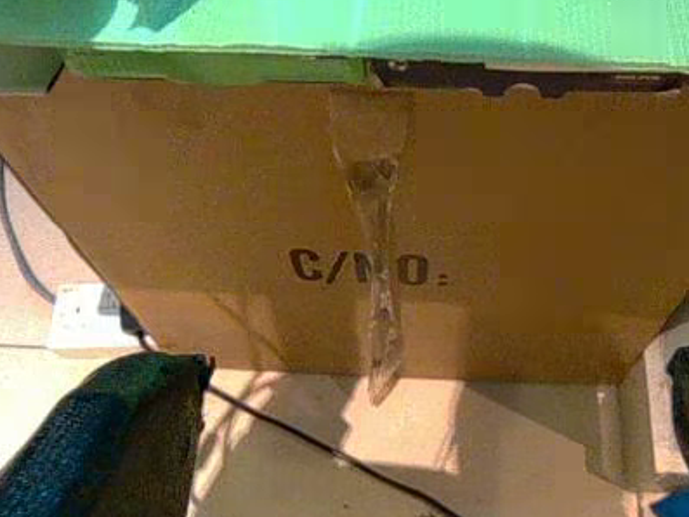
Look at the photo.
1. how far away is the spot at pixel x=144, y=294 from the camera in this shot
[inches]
Roughly 24.5 inches.
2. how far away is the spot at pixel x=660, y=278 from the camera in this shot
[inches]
Roughly 20.3 inches.
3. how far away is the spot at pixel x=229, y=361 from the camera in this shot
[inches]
Roughly 29.4 inches.
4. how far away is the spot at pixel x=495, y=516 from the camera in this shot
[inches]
Roughly 26.3 inches.
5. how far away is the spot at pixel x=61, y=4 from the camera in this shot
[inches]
Roughly 10.0 inches.
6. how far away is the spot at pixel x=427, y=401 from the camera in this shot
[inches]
Roughly 28.6 inches.
